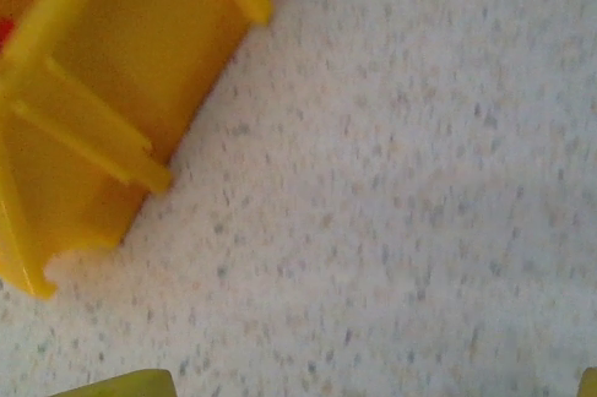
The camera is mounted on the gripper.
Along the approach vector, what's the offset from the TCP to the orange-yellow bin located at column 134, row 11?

Approximately 4.1 in.

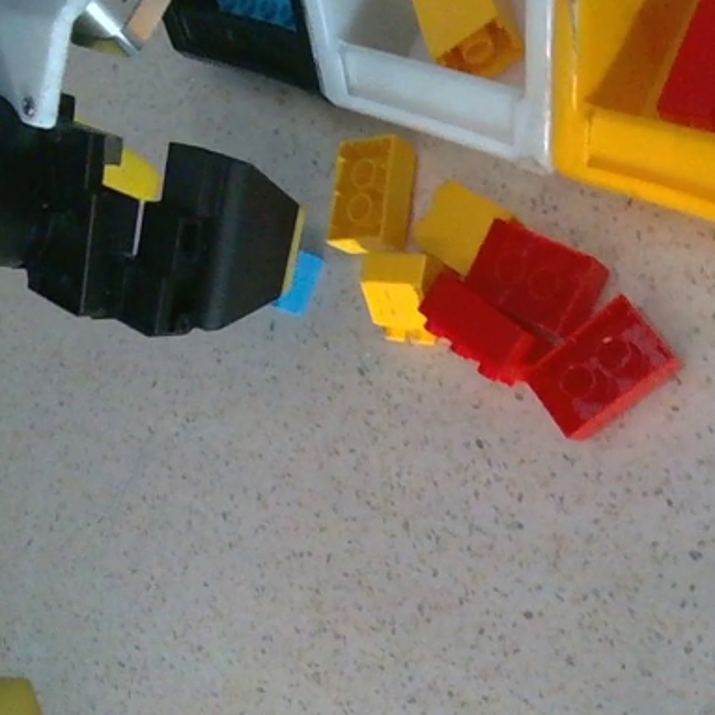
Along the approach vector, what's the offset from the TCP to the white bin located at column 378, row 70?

Approximately 10.7 in.

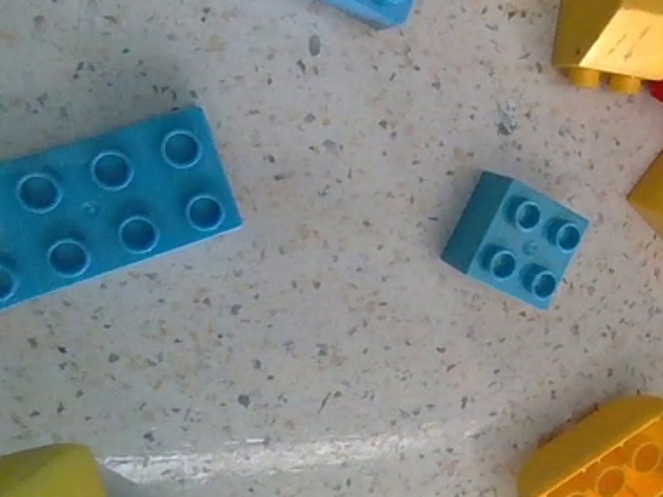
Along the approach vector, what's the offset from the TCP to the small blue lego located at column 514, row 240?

Approximately 4.4 in.

